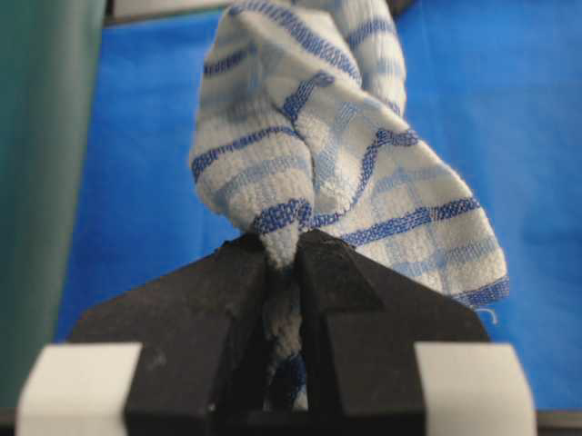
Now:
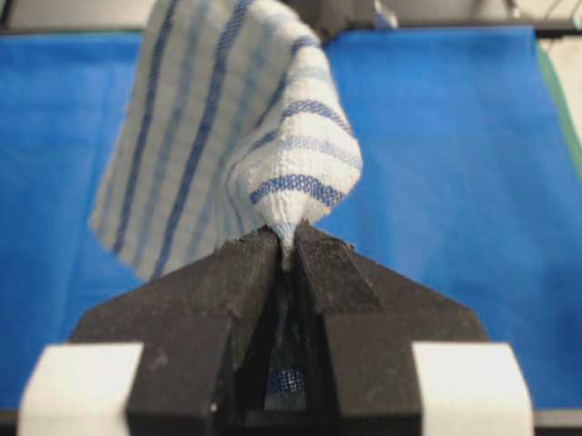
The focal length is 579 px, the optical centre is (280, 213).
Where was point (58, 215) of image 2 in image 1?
[182, 193]
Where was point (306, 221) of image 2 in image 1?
moved
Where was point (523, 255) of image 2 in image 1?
out of view
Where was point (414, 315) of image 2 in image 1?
on the gripper
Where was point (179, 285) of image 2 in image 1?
on the gripper
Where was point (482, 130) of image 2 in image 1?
[577, 72]
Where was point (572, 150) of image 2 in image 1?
out of view
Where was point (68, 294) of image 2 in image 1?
hidden
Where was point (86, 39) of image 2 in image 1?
[184, 21]
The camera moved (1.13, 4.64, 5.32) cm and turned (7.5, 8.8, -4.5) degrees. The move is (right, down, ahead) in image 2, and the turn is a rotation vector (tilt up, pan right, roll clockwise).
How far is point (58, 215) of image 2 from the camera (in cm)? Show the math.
Same point in image 1: (182, 193)
Lens distortion: small
With the camera's turn undone = (182, 193) rotated by (-7.5, -8.8, 4.5) degrees = (86, 258)
Shift in y = 258 - 215 = 43 px
Pixels from centre = 258 - 213 = 45 px
Depth = (focal length × move down - pixels from centre × move ahead) / shift = (579 × 4.64 - 45 × 5.32) / 43 = (2686.56 - 239.4) / 43 = 2447.16 / 43 = 56.9 cm
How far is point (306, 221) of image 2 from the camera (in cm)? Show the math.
Same point in image 1: it moved, so can't triangulate
Estimated depth ≈ 14.9 cm
